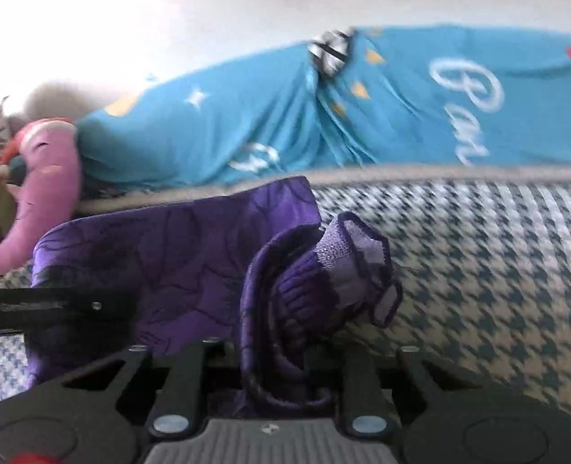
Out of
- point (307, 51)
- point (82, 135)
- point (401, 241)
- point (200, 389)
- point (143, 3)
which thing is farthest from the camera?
point (82, 135)

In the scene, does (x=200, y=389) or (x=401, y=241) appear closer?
(x=200, y=389)

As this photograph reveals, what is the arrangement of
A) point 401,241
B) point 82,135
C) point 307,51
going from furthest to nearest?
1. point 82,135
2. point 307,51
3. point 401,241

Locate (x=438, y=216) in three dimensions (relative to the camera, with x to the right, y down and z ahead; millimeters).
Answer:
(146, -16, 299)

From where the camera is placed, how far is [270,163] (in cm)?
44.1

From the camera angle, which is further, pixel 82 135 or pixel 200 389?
pixel 82 135

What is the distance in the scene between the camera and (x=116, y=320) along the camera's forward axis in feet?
0.59

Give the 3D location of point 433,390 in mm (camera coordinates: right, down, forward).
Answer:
(33, 34, 63)

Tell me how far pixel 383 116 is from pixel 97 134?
0.51 meters

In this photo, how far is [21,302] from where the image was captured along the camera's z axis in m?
0.12

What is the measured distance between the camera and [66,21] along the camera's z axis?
0.51 metres

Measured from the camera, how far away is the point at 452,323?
0.685 ft

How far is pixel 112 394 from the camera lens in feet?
0.19

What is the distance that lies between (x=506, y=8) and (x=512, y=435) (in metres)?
0.50

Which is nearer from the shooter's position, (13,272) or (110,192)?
(13,272)

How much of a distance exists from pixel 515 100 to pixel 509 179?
3.67 inches

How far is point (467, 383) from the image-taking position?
0.07 m

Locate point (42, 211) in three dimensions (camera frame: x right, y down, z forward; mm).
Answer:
(-397, -38, 445)

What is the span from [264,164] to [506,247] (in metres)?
0.31

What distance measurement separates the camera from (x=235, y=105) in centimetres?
43.2

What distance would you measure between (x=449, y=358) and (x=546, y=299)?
9.5 cm

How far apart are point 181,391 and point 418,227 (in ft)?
0.90

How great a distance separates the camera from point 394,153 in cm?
37.4
